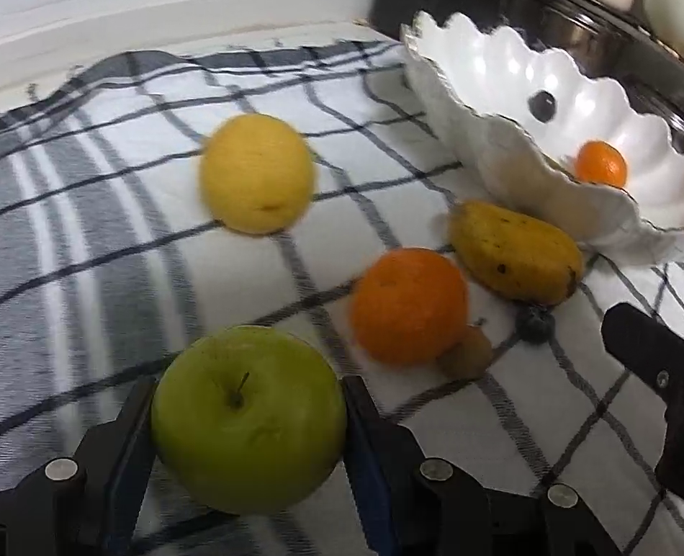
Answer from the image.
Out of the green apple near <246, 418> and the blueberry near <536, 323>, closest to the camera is the green apple.
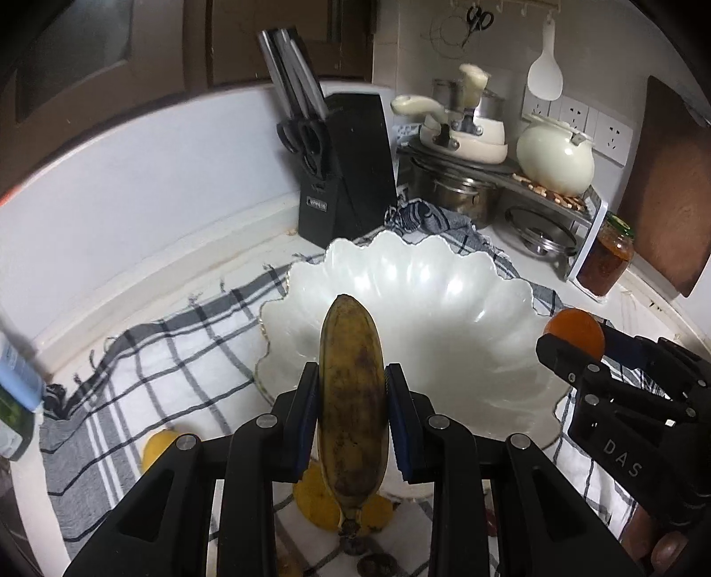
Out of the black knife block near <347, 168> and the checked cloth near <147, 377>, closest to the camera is the checked cloth.
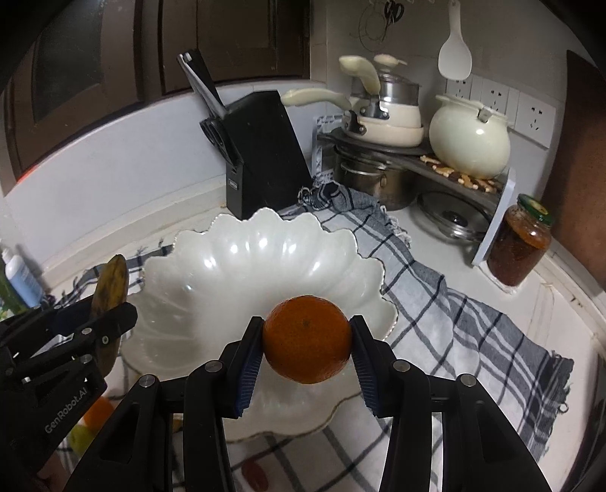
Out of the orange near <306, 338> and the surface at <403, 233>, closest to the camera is the orange near <306, 338>.
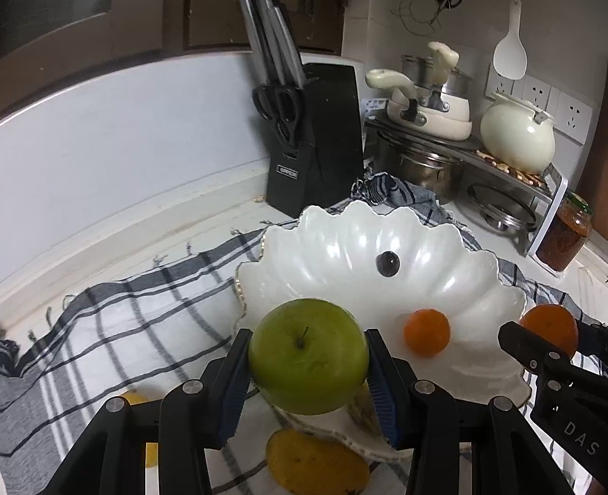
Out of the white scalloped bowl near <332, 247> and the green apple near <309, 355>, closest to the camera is the green apple.
